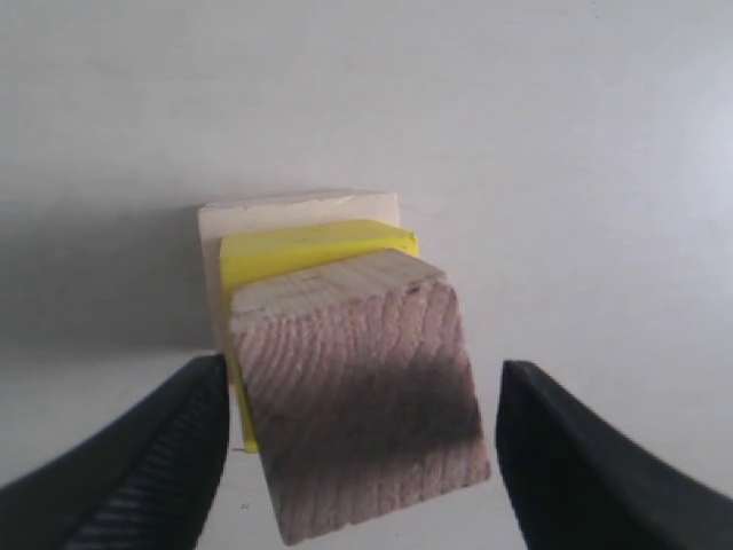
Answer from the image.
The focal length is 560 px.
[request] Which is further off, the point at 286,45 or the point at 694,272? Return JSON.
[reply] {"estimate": "point at 694,272"}
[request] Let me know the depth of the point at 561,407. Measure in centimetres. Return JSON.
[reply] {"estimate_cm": 9.5}
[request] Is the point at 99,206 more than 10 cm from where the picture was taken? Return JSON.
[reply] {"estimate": true}
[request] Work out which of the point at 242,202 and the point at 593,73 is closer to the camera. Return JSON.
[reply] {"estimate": "point at 242,202"}
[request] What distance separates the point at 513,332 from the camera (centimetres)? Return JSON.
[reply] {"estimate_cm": 33.5}
